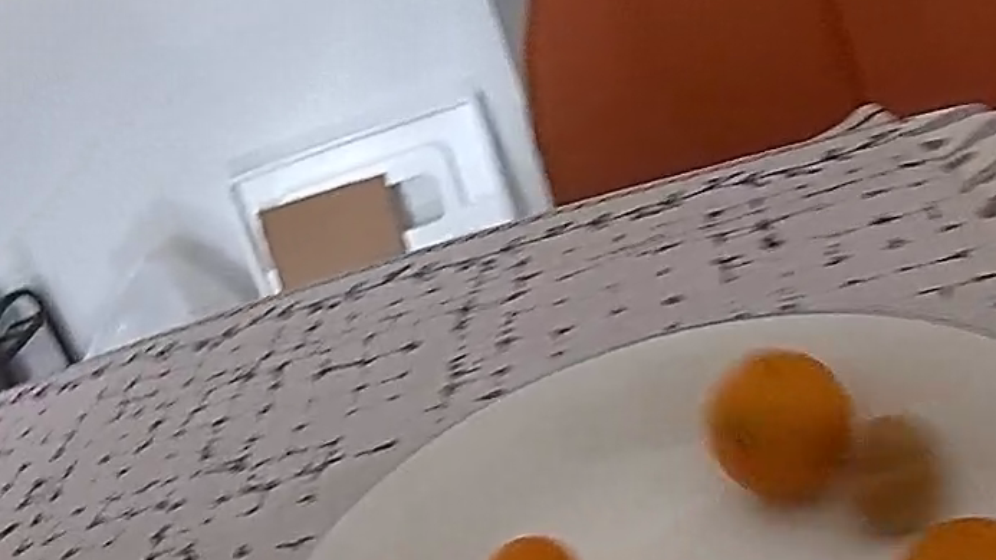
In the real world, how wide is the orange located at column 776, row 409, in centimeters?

Probably around 3.8 cm.

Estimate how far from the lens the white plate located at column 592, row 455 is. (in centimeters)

29.9 cm or so.

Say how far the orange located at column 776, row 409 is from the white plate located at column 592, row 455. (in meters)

I get 0.058 m.

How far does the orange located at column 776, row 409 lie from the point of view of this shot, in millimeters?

The camera is 268 mm from the orange located at column 776, row 409.

